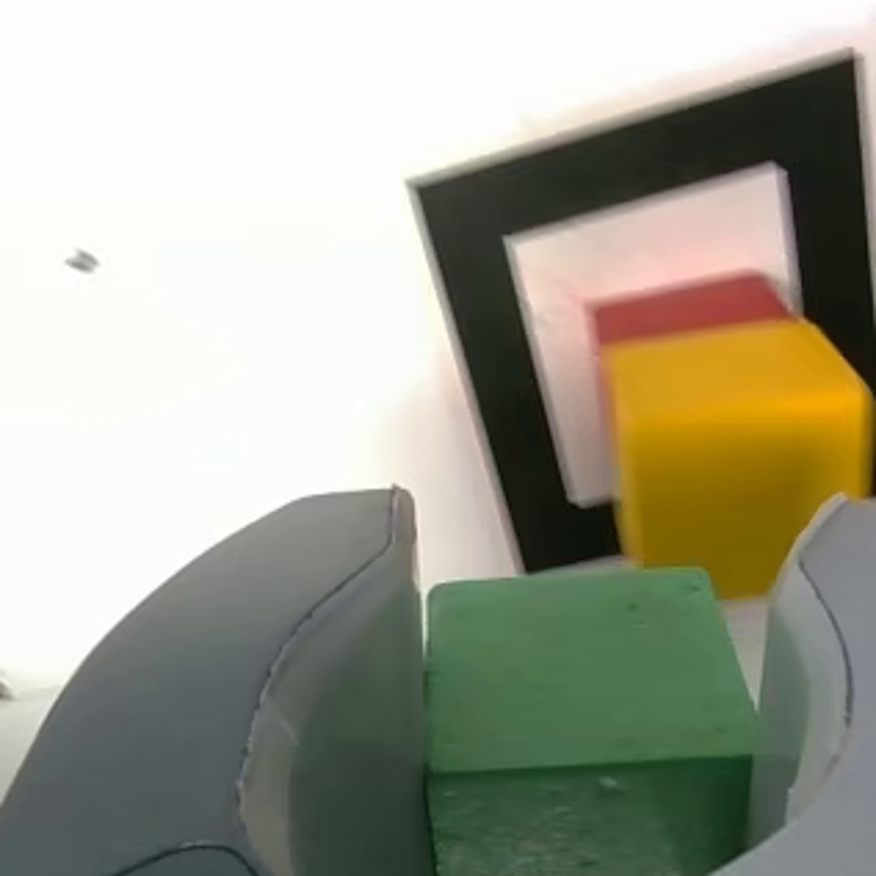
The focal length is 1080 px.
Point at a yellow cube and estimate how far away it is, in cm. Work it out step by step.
Pixel: (739, 421)
Opposite edges: (619, 472), (872, 447)
Size in pixels = sqrt((872 - 619)**2 + (472 - 447)**2) = 254 px
True size ~ 4.4 cm
Depth = focal length * true size / size in pixels = 1080 * 4.4 / 254 = 18.7 cm
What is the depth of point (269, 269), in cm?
25.3
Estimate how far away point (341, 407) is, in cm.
27.0
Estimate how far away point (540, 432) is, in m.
0.271
